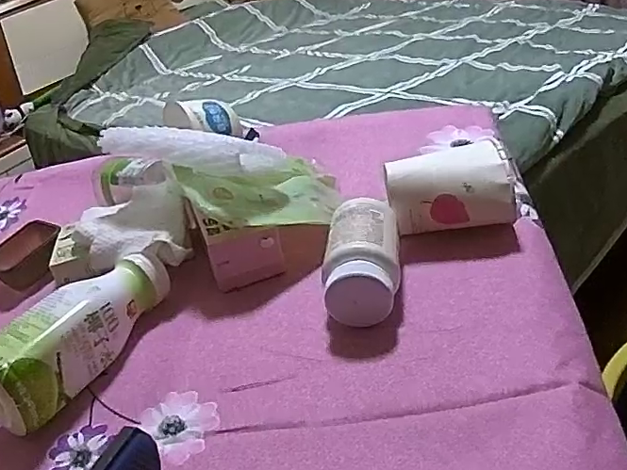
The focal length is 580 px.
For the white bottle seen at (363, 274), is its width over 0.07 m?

no

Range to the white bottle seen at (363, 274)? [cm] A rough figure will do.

32 cm

